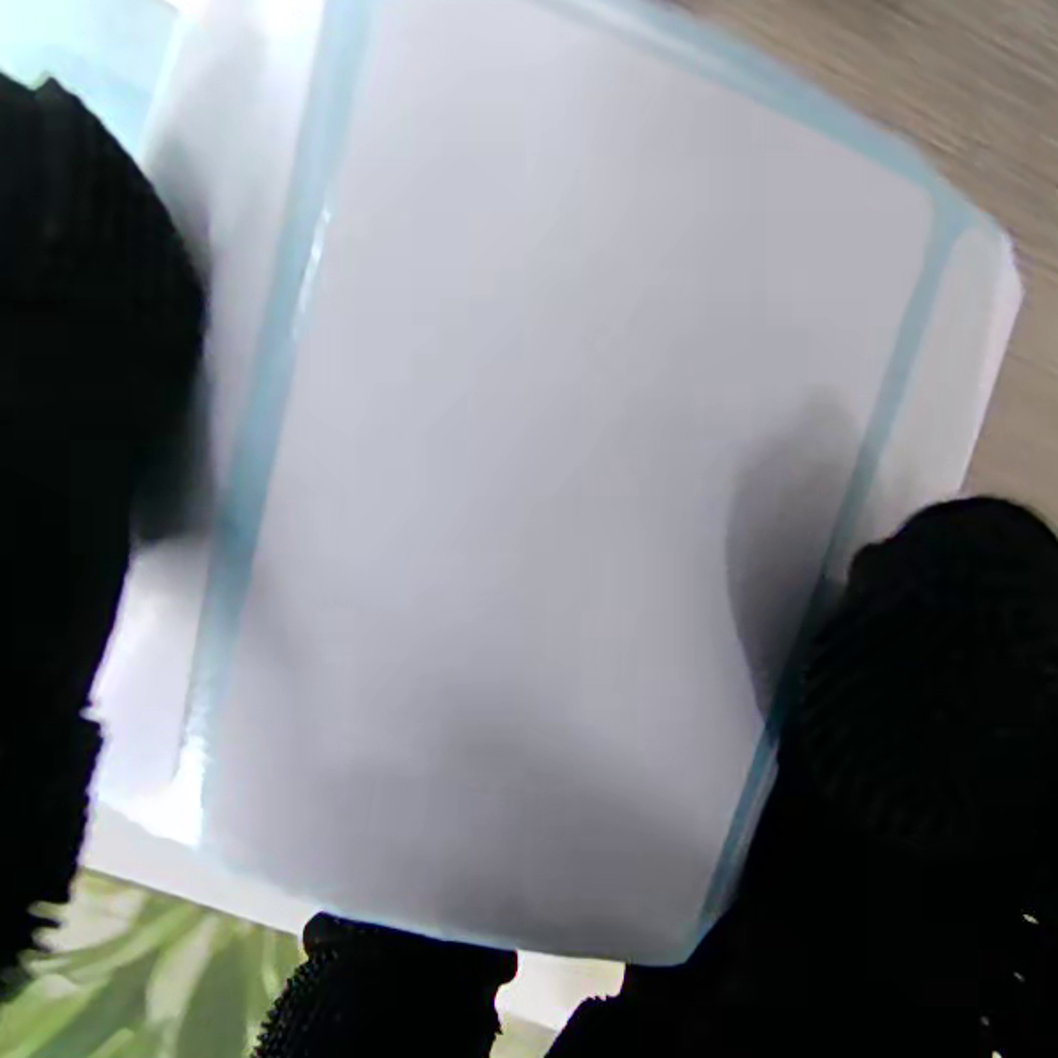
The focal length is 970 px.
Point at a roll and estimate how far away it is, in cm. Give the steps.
Position in the image: (550, 514)
Endpoints: (285, 893), (679, 11)
Span in the image = √((679 − 285)² + (893 − 11)²) = 966 px
Real span ≈ 8.3 cm
Depth = focal length × real span / span in the image = 970 × 8.3 / 966 = 8.3 cm
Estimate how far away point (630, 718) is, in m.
0.092
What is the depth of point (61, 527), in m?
0.066
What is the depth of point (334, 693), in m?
0.086
